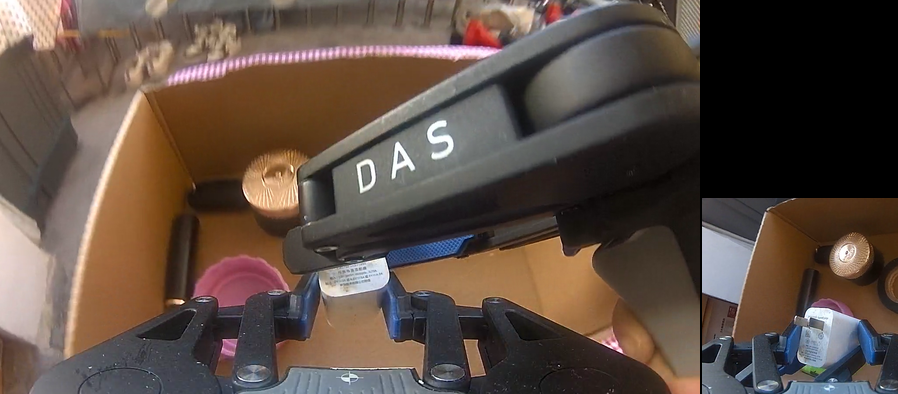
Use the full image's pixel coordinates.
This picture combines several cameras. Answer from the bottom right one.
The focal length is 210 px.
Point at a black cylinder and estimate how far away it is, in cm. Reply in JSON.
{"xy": [807, 289], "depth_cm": 30.3}
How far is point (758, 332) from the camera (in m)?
0.251
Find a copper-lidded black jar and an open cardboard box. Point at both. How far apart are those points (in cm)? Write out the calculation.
Copper-lidded black jar: at (851, 259), depth ≈ 23.9 cm
Open cardboard box: at (887, 202), depth ≈ 20.3 cm
Gap in the image plane ≈ 6.8 cm
Depth gap = 23.9 - 20.3 = 3.6 cm
Distance = sqrt(gap in the image plane^2 + depth gap^2) = sqrt(6.8^2 + 3.6^2) = 7.7 cm
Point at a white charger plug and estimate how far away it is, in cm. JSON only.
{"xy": [820, 340], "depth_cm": 11.3}
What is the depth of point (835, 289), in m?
0.293
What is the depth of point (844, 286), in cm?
28.6
